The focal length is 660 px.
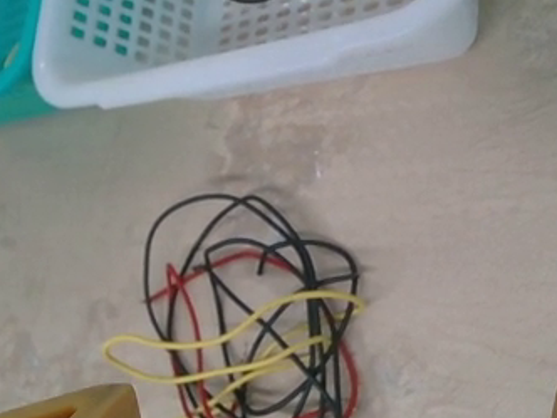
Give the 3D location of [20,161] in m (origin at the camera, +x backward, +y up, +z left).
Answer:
(-0.560, 0.039, 0.210)

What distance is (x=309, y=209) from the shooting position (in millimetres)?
382

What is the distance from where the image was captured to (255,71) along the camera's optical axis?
0.947 ft

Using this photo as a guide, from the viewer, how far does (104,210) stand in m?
0.48

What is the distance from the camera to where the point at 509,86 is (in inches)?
12.76

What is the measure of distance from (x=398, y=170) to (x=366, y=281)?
0.06m

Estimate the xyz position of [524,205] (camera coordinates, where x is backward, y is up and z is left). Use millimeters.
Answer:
(-308, 2, -118)

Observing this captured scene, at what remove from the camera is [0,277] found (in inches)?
21.31

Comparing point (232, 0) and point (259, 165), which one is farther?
point (232, 0)

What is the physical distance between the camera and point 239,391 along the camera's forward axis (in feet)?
1.23

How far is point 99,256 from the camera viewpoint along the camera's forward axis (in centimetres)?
47.8

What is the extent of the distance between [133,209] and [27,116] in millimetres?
148

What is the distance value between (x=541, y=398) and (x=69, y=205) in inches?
14.26

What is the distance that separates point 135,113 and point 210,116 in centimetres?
7.5

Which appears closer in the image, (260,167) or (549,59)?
(549,59)

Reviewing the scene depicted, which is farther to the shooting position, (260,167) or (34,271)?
(34,271)

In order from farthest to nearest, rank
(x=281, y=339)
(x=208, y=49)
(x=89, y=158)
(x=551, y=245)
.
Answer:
1. (x=89, y=158)
2. (x=208, y=49)
3. (x=281, y=339)
4. (x=551, y=245)

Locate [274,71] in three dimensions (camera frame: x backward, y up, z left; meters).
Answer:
(-0.283, 0.059, 0.001)

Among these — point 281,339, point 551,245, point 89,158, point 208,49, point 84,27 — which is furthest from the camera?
point 89,158

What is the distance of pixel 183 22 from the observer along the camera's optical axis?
442 mm

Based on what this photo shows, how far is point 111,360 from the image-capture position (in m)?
0.45

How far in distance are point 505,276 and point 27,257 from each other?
371 millimetres

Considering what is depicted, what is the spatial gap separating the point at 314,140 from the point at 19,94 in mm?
197
